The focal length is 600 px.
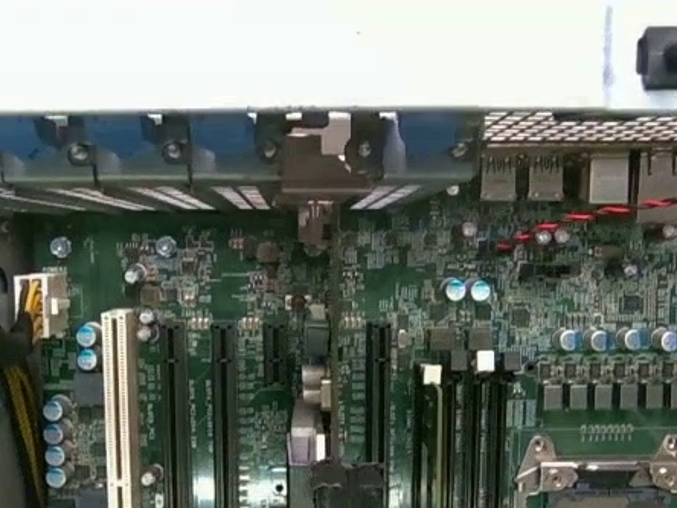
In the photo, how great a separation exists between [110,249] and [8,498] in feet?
0.339

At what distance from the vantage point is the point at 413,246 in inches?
9.51

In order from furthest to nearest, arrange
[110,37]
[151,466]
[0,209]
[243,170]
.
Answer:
[151,466] → [0,209] → [243,170] → [110,37]

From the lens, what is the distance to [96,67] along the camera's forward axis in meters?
0.087

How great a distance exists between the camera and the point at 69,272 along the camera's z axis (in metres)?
0.231

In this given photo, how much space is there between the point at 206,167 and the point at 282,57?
0.047 meters

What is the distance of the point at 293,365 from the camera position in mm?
237

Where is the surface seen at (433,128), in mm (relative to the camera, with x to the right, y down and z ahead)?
(19, -24, 121)

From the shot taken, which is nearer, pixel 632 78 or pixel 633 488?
pixel 632 78

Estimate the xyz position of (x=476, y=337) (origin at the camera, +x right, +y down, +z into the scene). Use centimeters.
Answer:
(5.5, 3.4, 24.0)

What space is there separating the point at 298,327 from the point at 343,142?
4.71 inches

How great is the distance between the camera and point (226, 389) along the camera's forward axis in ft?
0.768

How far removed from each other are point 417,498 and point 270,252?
4.56 inches

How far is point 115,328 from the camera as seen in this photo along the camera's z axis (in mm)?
222

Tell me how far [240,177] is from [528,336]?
0.157 meters

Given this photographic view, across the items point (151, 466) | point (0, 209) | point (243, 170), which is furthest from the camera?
point (151, 466)

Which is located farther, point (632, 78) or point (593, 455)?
point (593, 455)

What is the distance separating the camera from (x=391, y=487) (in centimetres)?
24.0

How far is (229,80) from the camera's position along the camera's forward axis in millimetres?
89

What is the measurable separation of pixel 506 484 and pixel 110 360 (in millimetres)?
167

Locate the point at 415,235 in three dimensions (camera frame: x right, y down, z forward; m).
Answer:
(0.030, -0.007, 0.242)

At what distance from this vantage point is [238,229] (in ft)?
0.777

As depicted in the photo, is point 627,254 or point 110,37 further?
point 627,254
